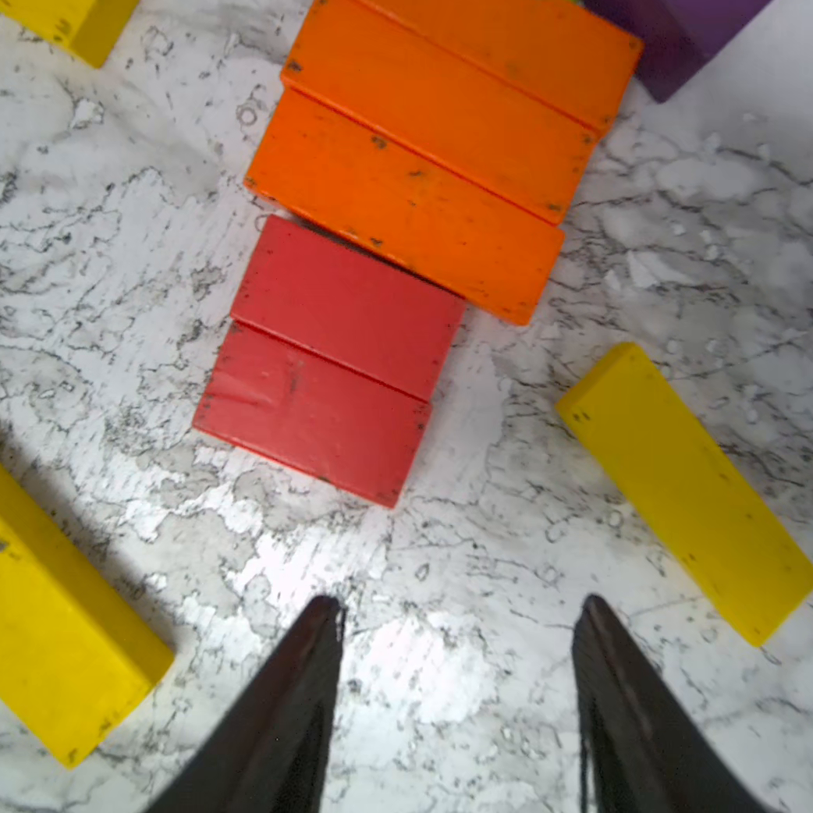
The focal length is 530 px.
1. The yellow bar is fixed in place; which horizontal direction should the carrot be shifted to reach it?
right
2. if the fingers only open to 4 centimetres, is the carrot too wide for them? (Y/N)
N
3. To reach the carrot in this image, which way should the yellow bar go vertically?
up
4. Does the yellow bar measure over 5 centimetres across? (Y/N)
N
